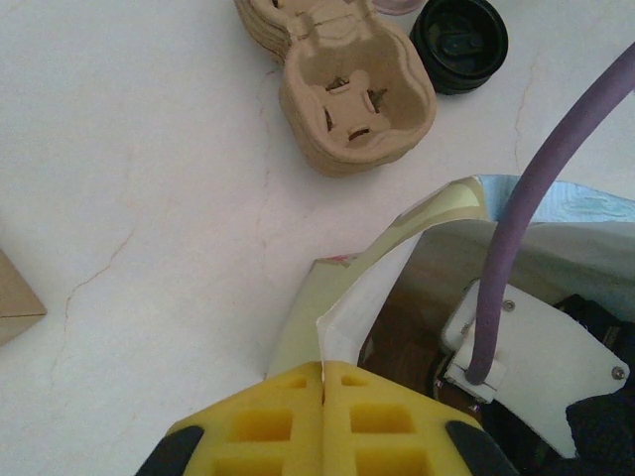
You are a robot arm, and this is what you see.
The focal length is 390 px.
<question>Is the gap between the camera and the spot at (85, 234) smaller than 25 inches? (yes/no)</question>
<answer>yes</answer>
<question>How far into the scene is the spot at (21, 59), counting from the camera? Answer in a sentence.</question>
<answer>From where the picture was taken, the spot at (21, 59) is about 12.7 inches away.</answer>
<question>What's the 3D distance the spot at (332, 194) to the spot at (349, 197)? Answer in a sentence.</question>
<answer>The real-world distance between the spot at (332, 194) and the spot at (349, 197) is approximately 0.6 inches.</answer>
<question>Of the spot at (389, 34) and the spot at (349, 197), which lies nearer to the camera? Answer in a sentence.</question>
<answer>Comparing how far the spot at (389, 34) and the spot at (349, 197) are from the camera, the nearer is the spot at (389, 34).</answer>
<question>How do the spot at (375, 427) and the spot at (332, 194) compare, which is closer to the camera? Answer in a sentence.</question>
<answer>Comparing how far the spot at (375, 427) and the spot at (332, 194) are from the camera, the nearer is the spot at (375, 427).</answer>
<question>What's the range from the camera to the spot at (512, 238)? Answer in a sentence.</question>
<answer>Looking through the camera, the spot at (512, 238) is about 3.8 inches away.</answer>
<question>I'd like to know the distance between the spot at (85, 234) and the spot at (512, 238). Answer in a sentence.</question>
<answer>Measured point to point, the spot at (85, 234) and the spot at (512, 238) are 12.6 inches apart.</answer>
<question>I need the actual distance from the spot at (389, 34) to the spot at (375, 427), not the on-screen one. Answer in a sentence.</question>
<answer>The spot at (389, 34) and the spot at (375, 427) sit about 11.7 inches from each other.</answer>
